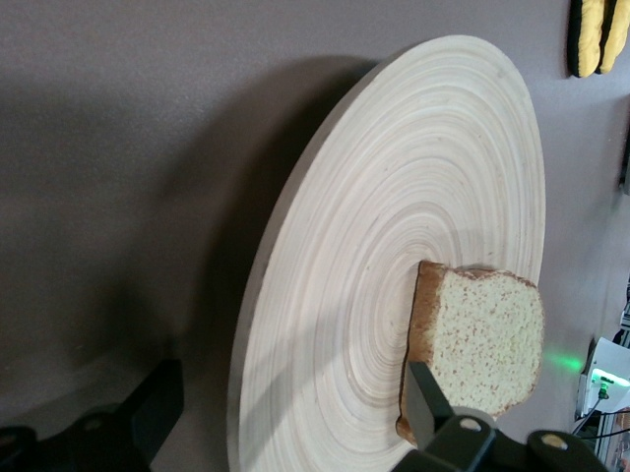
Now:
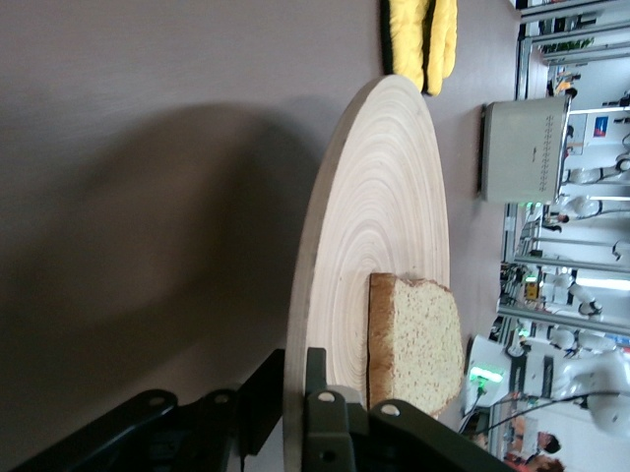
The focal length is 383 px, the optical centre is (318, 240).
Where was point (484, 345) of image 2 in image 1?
[611, 347]
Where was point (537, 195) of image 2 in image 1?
out of view
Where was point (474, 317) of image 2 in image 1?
[600, 317]
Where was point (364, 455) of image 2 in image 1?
on the gripper
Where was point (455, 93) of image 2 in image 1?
[615, 76]
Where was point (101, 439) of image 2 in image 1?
on the gripper
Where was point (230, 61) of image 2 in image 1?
[486, 27]
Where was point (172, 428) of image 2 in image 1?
on the gripper
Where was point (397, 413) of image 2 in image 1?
on the gripper
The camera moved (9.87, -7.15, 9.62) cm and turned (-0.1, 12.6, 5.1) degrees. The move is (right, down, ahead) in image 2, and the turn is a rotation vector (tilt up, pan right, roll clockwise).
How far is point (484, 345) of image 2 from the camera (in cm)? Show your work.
Same point in image 1: (611, 347)
Lens distortion: small
With the camera's turn undone = (611, 347) rotated by (0.1, -12.6, -5.1) degrees = (502, 313)
Disparity in y = 313 − 345 = -32 px
Pixels from centre = 313 − 240 = 73 px
Depth = (focal length × move down − pixels from centre × move ahead) / disparity = (383 × (-7.15) − 73 × 9.62) / (-32) = (-2738.45 − 702.26) / (-32) = -3440.71 / (-32) = 107.5 cm
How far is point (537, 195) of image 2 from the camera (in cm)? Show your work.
Same point in image 1: out of view, so can't triangulate
Estimated depth ≈ 87.3 cm
